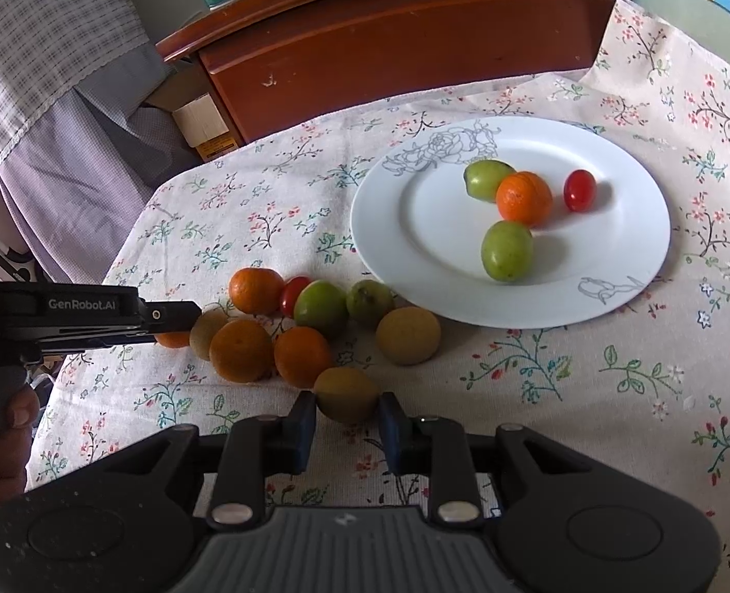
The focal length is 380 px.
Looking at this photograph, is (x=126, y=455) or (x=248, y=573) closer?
(x=248, y=573)

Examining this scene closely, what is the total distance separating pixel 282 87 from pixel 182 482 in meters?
0.386

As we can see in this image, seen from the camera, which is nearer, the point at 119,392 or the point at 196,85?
the point at 119,392

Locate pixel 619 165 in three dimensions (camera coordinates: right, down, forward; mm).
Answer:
(176, -91, 211)

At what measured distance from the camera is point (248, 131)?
1.286ft

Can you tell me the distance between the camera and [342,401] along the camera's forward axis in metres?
0.135

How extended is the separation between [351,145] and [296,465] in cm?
30.4

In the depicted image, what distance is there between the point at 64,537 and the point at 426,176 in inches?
10.91

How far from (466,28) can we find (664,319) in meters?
0.304

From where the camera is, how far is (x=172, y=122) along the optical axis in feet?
1.663

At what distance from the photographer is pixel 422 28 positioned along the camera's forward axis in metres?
0.295

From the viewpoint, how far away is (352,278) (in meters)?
0.231

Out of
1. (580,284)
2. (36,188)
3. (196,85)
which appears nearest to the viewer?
(580,284)

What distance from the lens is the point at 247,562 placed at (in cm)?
4.3

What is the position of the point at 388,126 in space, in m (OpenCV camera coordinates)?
(0.023, -0.157, 0.329)

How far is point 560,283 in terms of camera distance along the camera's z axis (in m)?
0.174

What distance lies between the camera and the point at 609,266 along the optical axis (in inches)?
6.73

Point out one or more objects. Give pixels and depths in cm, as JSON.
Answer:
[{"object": "brownish-yellow fruit", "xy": [346, 393], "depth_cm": 13.6}, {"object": "brown fruit", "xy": [407, 336], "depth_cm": 17.0}, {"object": "green fruit", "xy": [320, 308], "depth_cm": 19.2}, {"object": "white plate", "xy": [432, 252], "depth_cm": 21.8}, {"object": "tangerine", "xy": [524, 198], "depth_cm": 19.3}, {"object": "cherry tomato", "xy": [579, 189], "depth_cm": 19.7}]
